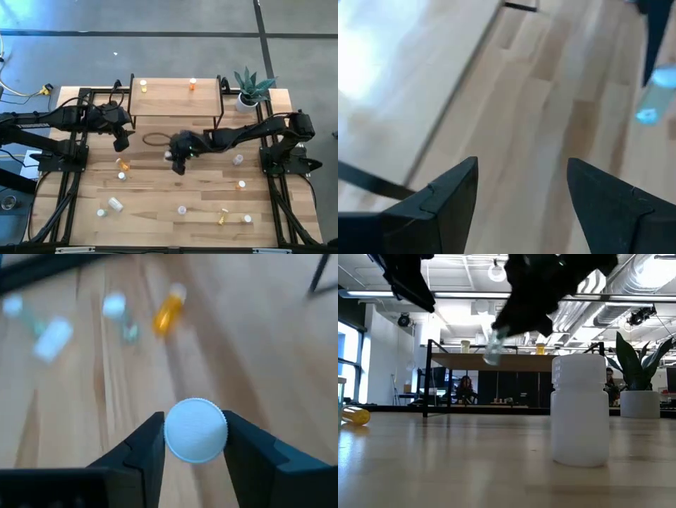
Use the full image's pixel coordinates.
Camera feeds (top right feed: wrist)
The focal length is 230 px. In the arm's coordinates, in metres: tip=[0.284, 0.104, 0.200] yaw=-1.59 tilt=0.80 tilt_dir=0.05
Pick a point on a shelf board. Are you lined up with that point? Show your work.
Shelf board: pixel (385, 85)
Going straight down, the gripper lands at: (527, 214)
Gap right in the picture ≈ -0.134 m
Gap up in the picture ≈ 0.104 m
Picture right, in the arm's axes = (cos(yaw), sin(yaw)) = (cos(-1.59), sin(-1.59)) = (-0.019, -1.000)
Picture up, in the arm's axes = (-sin(yaw), cos(yaw)) = (1.000, -0.019)
Move = gap right * picture right + gap up * picture up = -0.134 * (-0.019, -1.000) + 0.104 * (1.000, -0.019) = (0.107, 0.132) m
New position = tip + move = (0.284, 0.104) + (0.107, 0.132) = (0.391, 0.236) m
Length of the move = sqrt(0.107^2 + 0.132^2) = 0.170 m
Lined up (within 0.02 m)? 0.170 >= 0.02, so no
